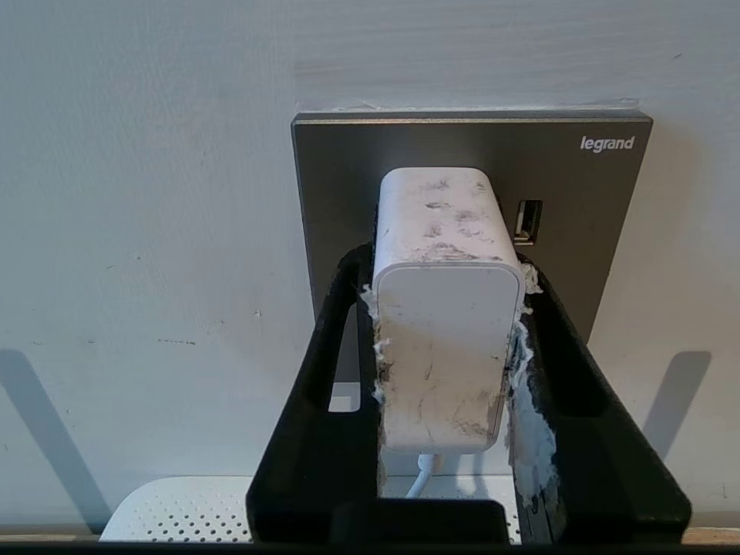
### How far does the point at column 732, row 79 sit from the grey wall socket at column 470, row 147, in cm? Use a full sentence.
The vector from the grey wall socket at column 470, row 147 to the point at column 732, row 79 has a length of 6.8 cm.

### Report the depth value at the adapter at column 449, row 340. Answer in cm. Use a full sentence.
The distance between the lens and the adapter at column 449, row 340 is 10.1 cm.

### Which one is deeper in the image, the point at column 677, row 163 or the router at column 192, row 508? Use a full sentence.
Comparing how far the router at column 192, row 508 and the point at column 677, row 163 are from the camera, the farther is the router at column 192, row 508.

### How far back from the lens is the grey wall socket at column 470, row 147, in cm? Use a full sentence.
By my estimate, the grey wall socket at column 470, row 147 is 12.6 cm from the camera.

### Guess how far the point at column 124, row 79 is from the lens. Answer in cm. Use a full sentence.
The range from the camera to the point at column 124, row 79 is 12.9 cm.

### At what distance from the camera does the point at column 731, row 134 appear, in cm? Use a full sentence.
The point at column 731, row 134 sits 13.0 cm from the camera.

